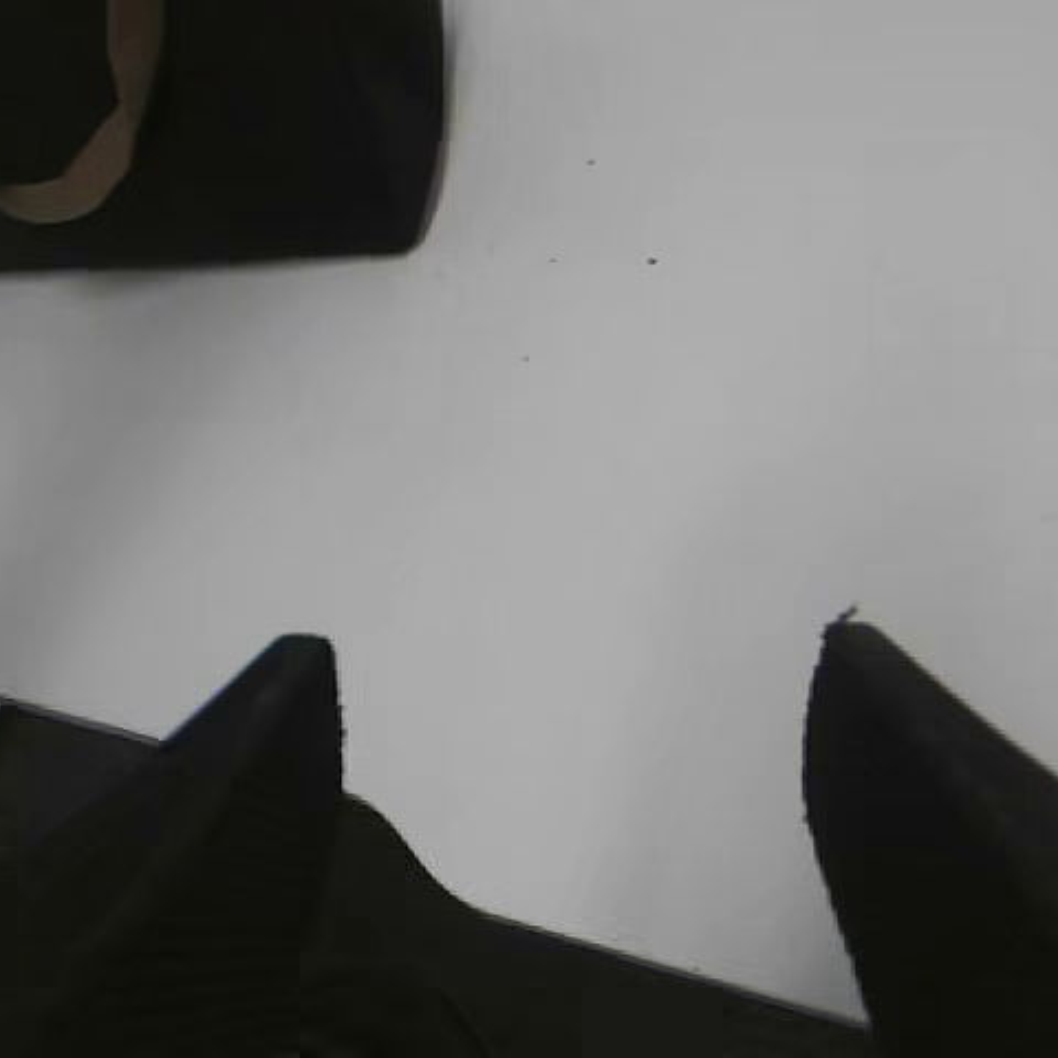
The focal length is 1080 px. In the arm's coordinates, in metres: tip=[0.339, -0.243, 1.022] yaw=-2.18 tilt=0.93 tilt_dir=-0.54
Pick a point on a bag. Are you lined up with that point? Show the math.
Bag: pixel (208, 133)
Spot straight below the gripper: (640, 948)
Gap right in the image ≈ -0.151 m
Gap up in the image ≈ 0.288 m
Image right, in the arm's axes = (cos(yaw), sin(yaw)) = (cos(-2.18), sin(-2.18)) = (-0.572, -0.820)
Image up, in the arm's axes = (-sin(yaw), cos(yaw)) = (0.820, -0.572)
Move = gap right * image right + gap up * image up = -0.151 * (-0.572, -0.820) + 0.288 * (0.820, -0.572) = (0.323, -0.041) m
Goal = tip + move = (0.339, -0.243) + (0.323, -0.041) = (0.662, -0.284) m
Distance to move = sqrt(0.323^2 + (-0.041)^2) = 0.326 m
Lined up (within 0.02 m)? 0.326 >= 0.02, so no
